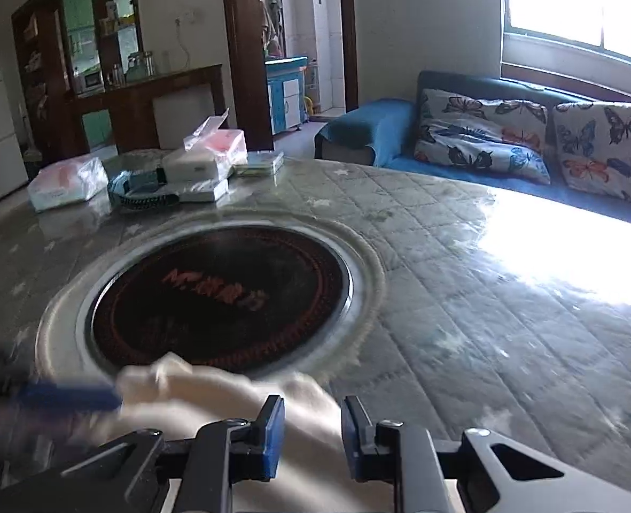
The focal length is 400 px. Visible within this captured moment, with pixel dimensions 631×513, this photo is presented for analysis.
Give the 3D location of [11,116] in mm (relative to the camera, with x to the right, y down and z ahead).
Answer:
(-3160, -1626, 3046)

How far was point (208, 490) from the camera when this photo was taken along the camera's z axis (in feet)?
0.199

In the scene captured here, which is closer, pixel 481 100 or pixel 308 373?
pixel 308 373

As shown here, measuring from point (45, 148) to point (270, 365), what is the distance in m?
4.955

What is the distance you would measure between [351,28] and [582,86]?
131.0cm

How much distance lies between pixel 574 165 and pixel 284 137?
8.002 feet

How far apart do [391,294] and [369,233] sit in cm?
10.1

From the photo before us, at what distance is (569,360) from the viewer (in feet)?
0.737

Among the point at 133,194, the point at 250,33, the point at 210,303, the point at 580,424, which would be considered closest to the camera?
the point at 580,424

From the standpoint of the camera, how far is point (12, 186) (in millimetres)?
3266

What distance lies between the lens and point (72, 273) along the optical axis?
14.45 inches

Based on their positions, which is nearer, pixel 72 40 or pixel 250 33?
pixel 250 33

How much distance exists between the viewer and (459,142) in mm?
1529

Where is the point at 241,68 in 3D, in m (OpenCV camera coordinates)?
(-0.468, -1.240, 2.331)

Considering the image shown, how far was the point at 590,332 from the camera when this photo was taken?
0.244 meters

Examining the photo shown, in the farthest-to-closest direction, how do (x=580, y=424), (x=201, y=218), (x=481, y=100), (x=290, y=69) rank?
(x=290, y=69) → (x=481, y=100) → (x=201, y=218) → (x=580, y=424)

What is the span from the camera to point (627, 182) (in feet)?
4.291

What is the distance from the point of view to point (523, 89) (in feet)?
5.108

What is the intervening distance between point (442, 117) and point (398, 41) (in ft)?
1.767

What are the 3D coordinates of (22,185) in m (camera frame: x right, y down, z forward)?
(-3.212, -0.912, 3.434)

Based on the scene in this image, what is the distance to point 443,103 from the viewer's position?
1677mm

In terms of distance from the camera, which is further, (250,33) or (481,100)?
(250,33)

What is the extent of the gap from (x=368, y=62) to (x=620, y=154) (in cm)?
134.8
